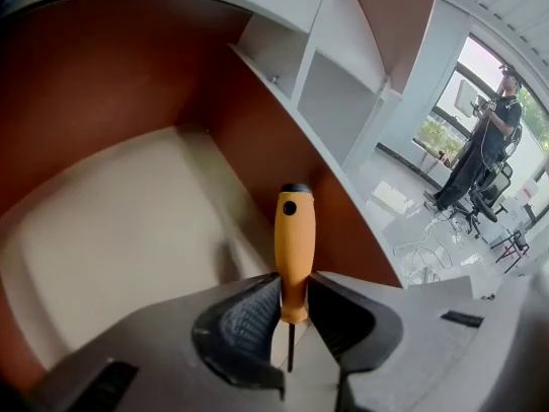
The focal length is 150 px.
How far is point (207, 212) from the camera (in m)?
0.135
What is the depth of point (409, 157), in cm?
218.5
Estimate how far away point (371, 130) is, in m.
1.251
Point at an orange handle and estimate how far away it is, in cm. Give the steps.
Pixel: (296, 215)
Edges: (276, 254), (313, 254)
Apparent span = 313 − 276 = 37 px
Real span ≈ 2.6 cm
Distance = focal length × real span ÷ apparent span = 150 × 2.6 ÷ 37 = 10.5 cm
